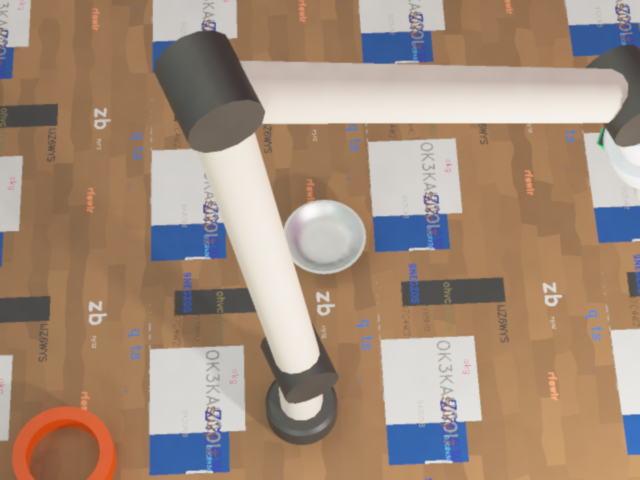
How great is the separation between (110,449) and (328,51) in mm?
552

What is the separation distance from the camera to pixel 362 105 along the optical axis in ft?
3.71

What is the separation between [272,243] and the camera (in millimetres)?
1272

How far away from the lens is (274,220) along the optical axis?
1.25m

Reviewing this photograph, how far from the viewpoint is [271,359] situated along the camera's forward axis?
60.83 inches

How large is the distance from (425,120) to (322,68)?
0.10 m

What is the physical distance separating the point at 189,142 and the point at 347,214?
0.71m

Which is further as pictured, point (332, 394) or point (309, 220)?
point (309, 220)

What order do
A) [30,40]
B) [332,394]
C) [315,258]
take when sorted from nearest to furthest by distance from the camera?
[332,394] < [315,258] < [30,40]

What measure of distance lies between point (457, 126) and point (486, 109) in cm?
64.7

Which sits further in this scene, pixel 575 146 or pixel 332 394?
pixel 575 146

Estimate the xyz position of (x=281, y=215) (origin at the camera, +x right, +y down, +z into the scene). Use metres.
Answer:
(-0.043, -0.027, 1.788)

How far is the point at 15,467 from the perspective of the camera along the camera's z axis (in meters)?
1.63

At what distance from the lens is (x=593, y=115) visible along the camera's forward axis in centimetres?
125.6

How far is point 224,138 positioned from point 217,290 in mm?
674

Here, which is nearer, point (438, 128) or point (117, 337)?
point (117, 337)

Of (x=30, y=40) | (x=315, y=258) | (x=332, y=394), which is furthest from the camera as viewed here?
(x=30, y=40)

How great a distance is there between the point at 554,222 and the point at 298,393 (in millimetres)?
406

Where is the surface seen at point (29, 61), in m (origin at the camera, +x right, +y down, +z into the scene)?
(-0.342, -0.210, 1.885)

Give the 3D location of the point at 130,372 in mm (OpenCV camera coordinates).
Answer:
(-201, 141, 1702)

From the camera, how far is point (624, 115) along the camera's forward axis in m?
1.26

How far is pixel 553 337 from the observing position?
5.631ft

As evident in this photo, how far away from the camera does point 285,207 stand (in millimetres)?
1792
